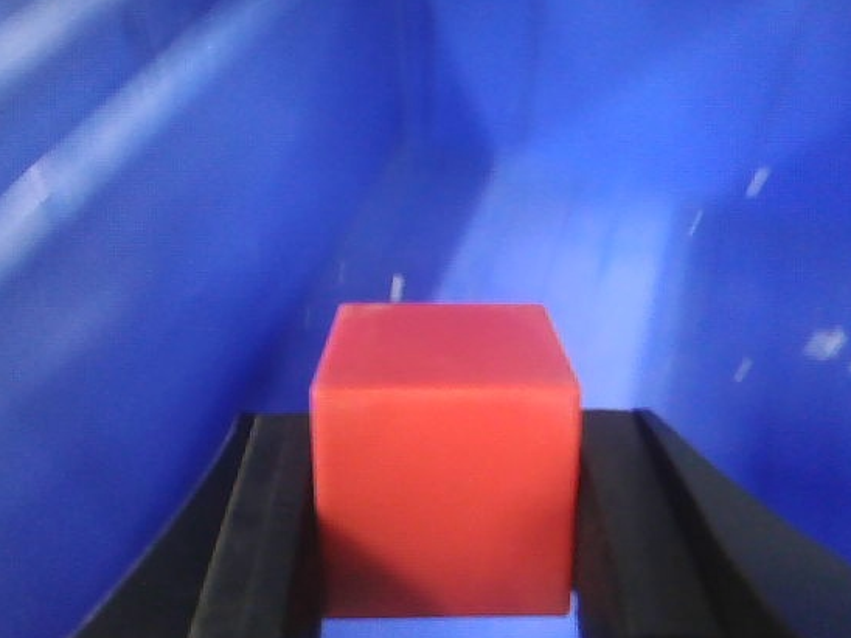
<question>Suppose a camera move to centre the blue bin @ [232, 123] is too small. Which side of centre will the blue bin @ [232, 123] still be on, right or left?</question>
<answer>left</answer>
<question>Someone directly in front of the camera, looking back at it, wants to face the blue bin @ [232, 123]. Should they turn left or right?</question>
<answer>right</answer>
